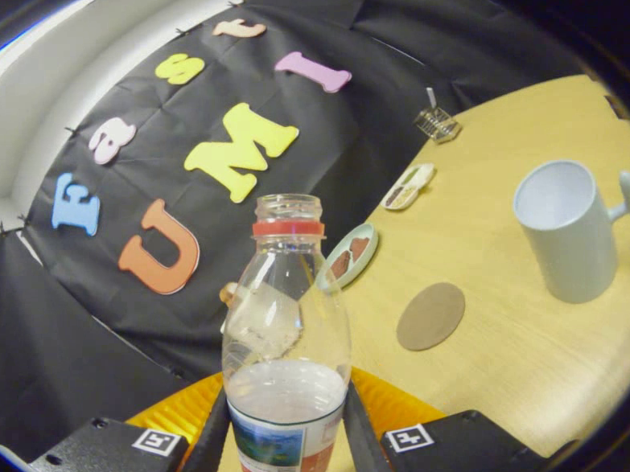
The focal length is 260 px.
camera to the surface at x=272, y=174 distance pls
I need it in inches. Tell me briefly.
The surface at x=272, y=174 has a depth from the camera of 32.8 in.
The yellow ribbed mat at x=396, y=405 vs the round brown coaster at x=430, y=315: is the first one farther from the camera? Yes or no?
no
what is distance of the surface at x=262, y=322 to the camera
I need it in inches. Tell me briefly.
The distance between the lens and the surface at x=262, y=322 is 3.6 in.
